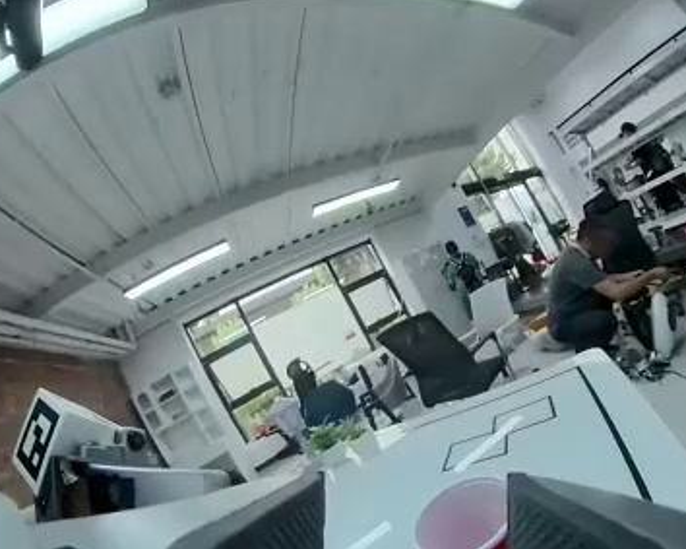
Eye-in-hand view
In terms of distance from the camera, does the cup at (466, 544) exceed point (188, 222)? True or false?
false
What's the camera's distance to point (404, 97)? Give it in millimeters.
2744 millimeters
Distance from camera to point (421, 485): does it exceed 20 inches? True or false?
false
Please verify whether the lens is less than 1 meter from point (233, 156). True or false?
false
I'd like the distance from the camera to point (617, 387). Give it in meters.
0.248 meters
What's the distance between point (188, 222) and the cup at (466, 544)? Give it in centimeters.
317.9 centimeters
